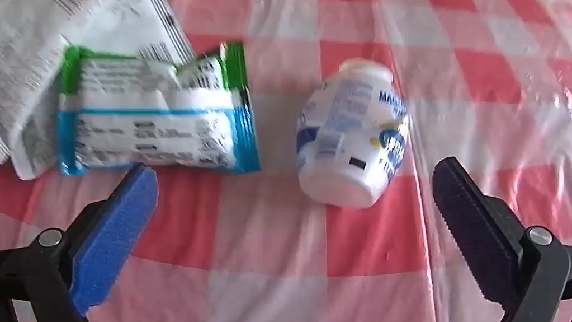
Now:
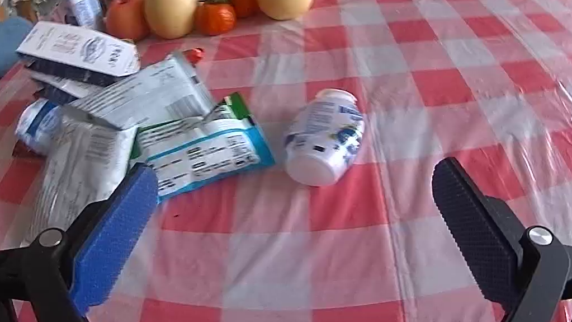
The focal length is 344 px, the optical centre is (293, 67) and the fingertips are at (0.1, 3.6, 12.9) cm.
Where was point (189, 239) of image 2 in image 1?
[150, 272]
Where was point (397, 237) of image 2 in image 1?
[440, 289]
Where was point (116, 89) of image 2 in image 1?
[57, 25]
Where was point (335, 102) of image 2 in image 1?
[372, 83]
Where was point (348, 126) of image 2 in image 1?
[390, 124]
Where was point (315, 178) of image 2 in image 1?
[341, 199]
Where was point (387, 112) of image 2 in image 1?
[429, 103]
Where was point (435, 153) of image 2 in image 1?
[487, 169]
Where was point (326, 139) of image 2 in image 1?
[367, 146]
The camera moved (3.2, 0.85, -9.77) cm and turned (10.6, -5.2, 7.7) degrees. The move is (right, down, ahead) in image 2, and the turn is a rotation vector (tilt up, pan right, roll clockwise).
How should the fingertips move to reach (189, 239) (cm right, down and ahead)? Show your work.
In image 1: (150, 272)
Lens distortion: too large to triangulate
Depth ~ 21.8 cm
Right of the camera ~ -7.6 cm
Down from the camera ~ 12.4 cm
Offset = (right, down, depth) - fingertips = (-7.6, 12.4, 21.8) - (0.1, 3.6, 12.9) = (-7.7, 8.8, 8.9) cm
Would the fingertips close on that exact spot? no
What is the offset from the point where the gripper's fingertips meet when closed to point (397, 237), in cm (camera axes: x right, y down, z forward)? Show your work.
In image 1: (440, 289)
Lens distortion: too large to triangulate
Depth ~ 20.4 cm
Right of the camera ~ 7.0 cm
Down from the camera ~ 11.5 cm
Offset = (right, down, depth) - fingertips = (7.0, 11.5, 20.4) - (0.1, 3.6, 12.9) = (6.9, 7.9, 7.5) cm
Would the fingertips close on that exact spot? no
